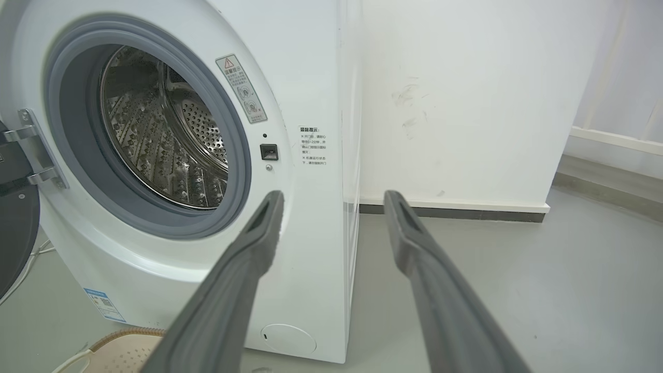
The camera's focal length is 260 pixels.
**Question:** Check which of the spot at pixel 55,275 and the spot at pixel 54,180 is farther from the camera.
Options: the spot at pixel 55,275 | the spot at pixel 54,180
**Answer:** the spot at pixel 55,275

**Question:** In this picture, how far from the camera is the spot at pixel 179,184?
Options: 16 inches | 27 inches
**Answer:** 27 inches

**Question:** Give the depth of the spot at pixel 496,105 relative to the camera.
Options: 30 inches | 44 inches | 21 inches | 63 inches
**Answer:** 30 inches

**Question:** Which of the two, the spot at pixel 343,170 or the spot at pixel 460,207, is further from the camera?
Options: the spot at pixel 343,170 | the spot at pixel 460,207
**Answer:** the spot at pixel 460,207

